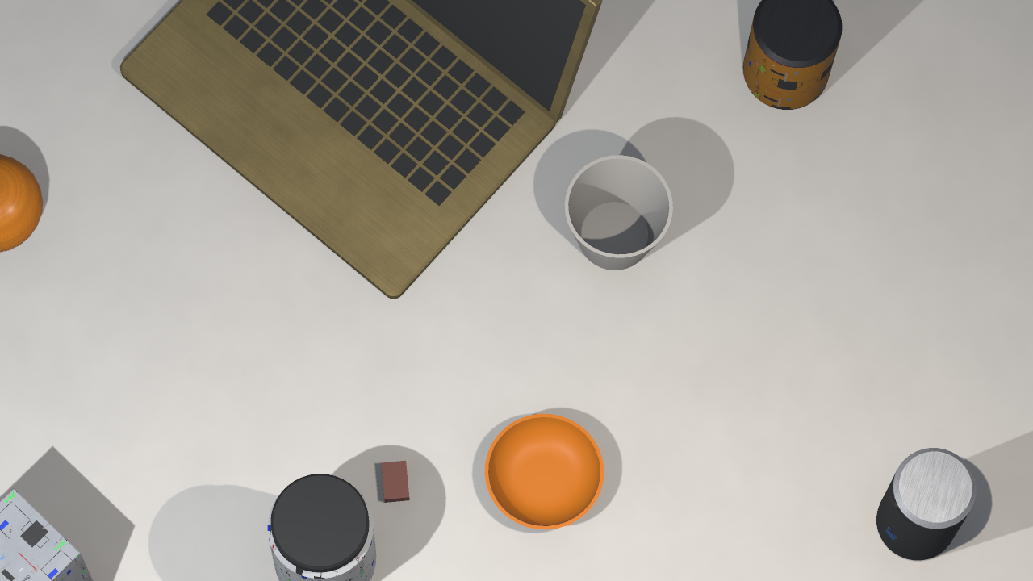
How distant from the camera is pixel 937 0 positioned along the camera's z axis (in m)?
3.015

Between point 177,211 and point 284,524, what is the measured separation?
348 mm

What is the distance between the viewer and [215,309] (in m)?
2.920

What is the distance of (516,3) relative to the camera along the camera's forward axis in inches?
113.08

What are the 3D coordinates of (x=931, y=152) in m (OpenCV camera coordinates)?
(0.353, -0.118, 2.974)

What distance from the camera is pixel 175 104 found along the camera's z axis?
2.960 meters

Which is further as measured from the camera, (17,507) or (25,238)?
(25,238)

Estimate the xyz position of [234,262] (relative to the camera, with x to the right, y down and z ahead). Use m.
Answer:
(-0.237, -0.023, 2.933)

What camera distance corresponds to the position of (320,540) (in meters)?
2.724

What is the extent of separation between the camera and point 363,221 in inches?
115.47

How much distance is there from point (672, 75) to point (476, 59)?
0.553 feet

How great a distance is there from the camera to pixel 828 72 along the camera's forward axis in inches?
115.59

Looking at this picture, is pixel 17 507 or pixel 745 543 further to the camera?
pixel 745 543

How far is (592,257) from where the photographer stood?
290.2cm

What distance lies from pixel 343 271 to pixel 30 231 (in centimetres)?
26.2

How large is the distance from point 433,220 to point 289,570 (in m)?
0.354
